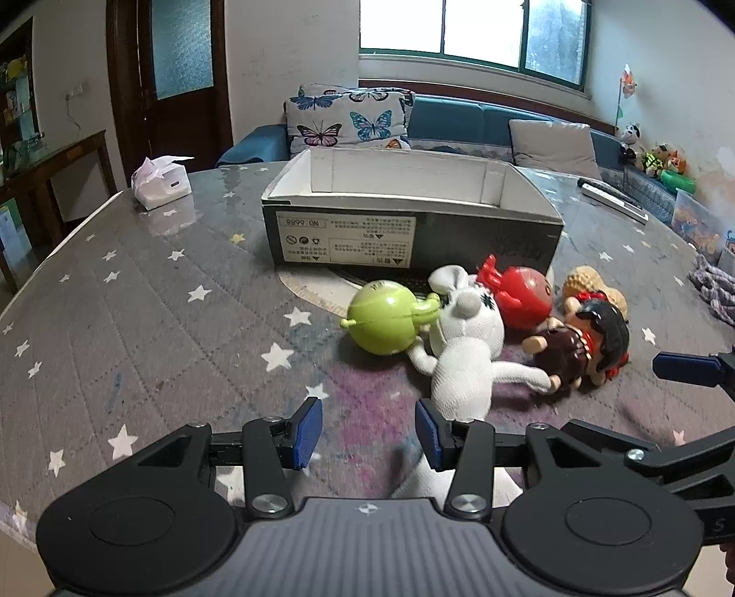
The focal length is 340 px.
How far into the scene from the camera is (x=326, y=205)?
0.896ft

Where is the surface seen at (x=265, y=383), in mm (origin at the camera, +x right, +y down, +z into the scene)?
(-71, 40, 221)

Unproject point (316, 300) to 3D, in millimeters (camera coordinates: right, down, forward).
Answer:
(-46, -20, 288)

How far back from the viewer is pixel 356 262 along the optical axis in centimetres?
32.0

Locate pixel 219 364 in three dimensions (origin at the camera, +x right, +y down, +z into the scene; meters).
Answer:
(-0.110, 0.030, 0.231)

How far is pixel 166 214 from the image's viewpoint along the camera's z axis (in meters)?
0.446

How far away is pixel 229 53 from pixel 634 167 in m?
2.761

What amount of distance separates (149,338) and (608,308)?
1.191 feet

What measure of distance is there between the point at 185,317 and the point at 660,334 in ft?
1.533

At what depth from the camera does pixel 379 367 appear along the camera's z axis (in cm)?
23.3

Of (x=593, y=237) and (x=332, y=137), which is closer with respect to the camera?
(x=593, y=237)

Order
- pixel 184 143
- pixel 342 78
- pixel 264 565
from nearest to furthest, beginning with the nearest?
pixel 264 565 < pixel 342 78 < pixel 184 143

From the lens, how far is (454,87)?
185.4 centimetres

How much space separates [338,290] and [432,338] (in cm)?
11.9

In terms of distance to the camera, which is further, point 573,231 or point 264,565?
point 573,231

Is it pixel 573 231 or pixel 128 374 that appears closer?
pixel 128 374

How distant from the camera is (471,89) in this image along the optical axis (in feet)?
6.103

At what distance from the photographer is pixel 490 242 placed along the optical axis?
29.3 centimetres

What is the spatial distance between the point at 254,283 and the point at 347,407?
0.536ft

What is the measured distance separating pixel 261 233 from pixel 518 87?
9.234ft

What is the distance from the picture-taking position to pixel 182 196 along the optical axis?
1.627 feet

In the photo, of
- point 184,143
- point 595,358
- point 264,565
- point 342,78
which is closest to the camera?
point 264,565

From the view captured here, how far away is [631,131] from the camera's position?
5.470ft
